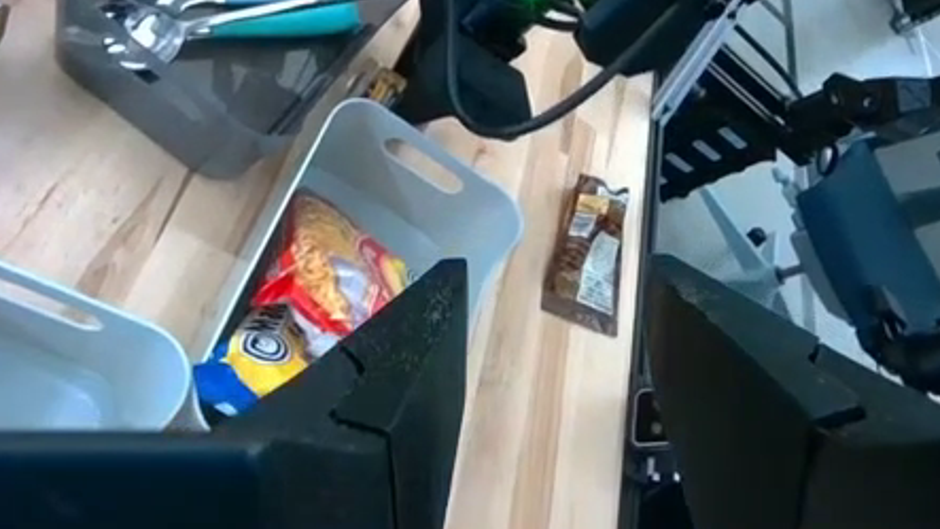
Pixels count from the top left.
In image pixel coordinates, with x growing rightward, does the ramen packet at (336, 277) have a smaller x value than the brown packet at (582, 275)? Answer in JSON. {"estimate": "yes"}
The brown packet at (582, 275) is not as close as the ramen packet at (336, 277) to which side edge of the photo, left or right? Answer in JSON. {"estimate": "left"}
